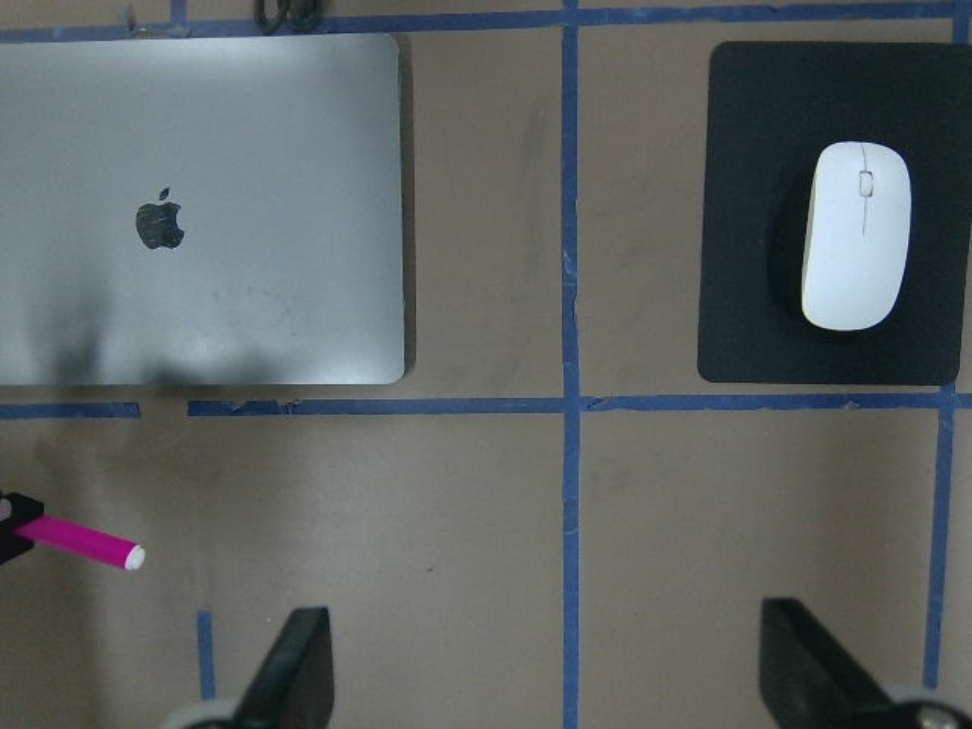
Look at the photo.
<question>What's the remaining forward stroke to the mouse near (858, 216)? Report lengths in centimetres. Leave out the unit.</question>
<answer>26.4</answer>
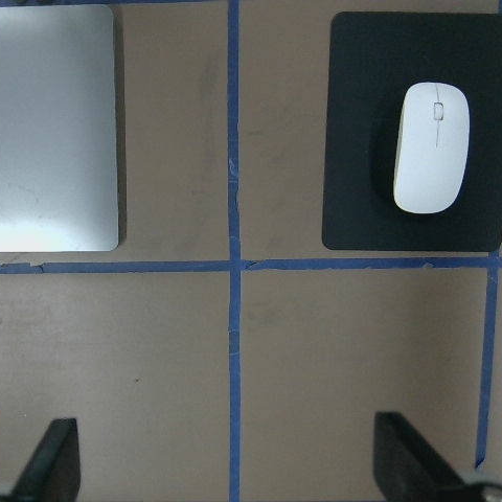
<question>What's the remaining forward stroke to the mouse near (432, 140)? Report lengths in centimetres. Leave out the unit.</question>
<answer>26.3</answer>
